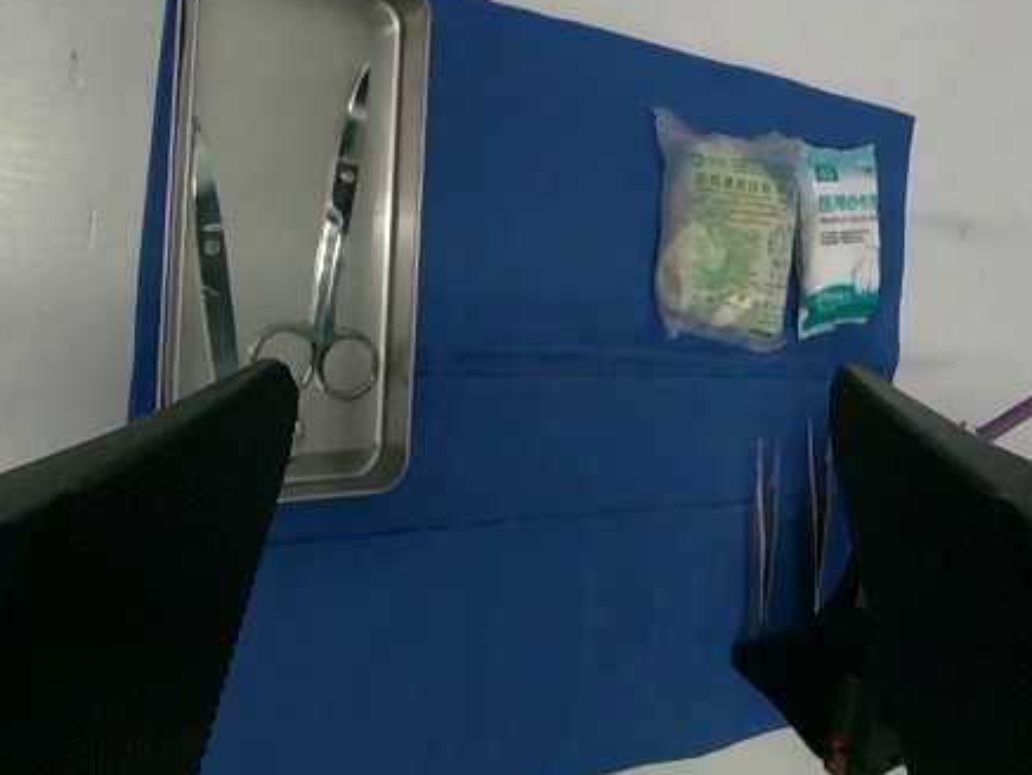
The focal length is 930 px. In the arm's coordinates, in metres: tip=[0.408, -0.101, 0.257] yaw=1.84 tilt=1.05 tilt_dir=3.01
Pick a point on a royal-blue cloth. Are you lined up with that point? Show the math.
Royal-blue cloth: pixel (506, 627)
Where the gripper would land if lowered vertically: (221, 335)
Offset right in the image ≈ 0.127 m
Offset up in the image ≈ -0.133 m
Image right, in the arm's axes = (cos(yaw), sin(yaw)) = (cos(1.84), sin(1.84)) = (-0.266, 0.964)
Image up, in the arm's axes = (-sin(yaw), cos(yaw)) = (-0.964, -0.266)
Move = offset right * image right + offset up * image up = 0.127 * (-0.266, 0.964) + (-0.133) * (-0.964, -0.266) = (0.094, 0.158) m
New position = tip + move = (0.408, -0.101) + (0.094, 0.158) = (0.502, 0.057) m
Length of the move = sqrt(0.094^2 + 0.158^2) = 0.184 m
Lined up (within 0.02 m)? 0.184 >= 0.02, so no
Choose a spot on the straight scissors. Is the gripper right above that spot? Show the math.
Straight scissors: pixel (322, 336)
Where the gripper would land if lowered vertically: (221, 335)
Offset right in the image ≈ 0.038 m
Offset up in the image ≈ -0.001 m
Image right, in the arm's axes = (cos(yaw), sin(yaw)) = (cos(1.84), sin(1.84)) = (-0.266, 0.964)
Image up, in the arm's axes = (-sin(yaw), cos(yaw)) = (-0.964, -0.266)
Move = offset right * image right + offset up * image up = 0.038 * (-0.266, 0.964) + (-0.001) * (-0.964, -0.266) = (-0.009, 0.037) m
New position = tip + move = (0.408, -0.101) + (-0.009, 0.037) = (0.399, -0.064) m
Length of the move = sqrt((-0.009)^2 + 0.037^2) = 0.038 m
Lined up (within 0.02 m)? 0.038 >= 0.02, so no
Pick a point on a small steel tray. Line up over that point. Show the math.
Small steel tray: pixel (279, 29)
Where the gripper would land if lowered vertically: (221, 335)
Offset right in the image ≈ 0.017 m
Offset up in the image ≈ 0.119 m
Image right, in the arm's axes = (cos(yaw), sin(yaw)) = (cos(1.84), sin(1.84)) = (-0.266, 0.964)
Image up, in the arm's axes = (-sin(yaw), cos(yaw)) = (-0.964, -0.266)
Move = offset right * image right + offset up * image up = 0.017 * (-0.266, 0.964) + 0.119 * (-0.964, -0.266) = (-0.119, -0.015) m
New position = tip + move = (0.408, -0.101) + (-0.119, -0.015) = (0.289, -0.116) m
Length of the move = sqrt((-0.119)^2 + (-0.015)^2) = 0.120 m
Already lined up (within 0.02 m)? 0.120 >= 0.02, so no
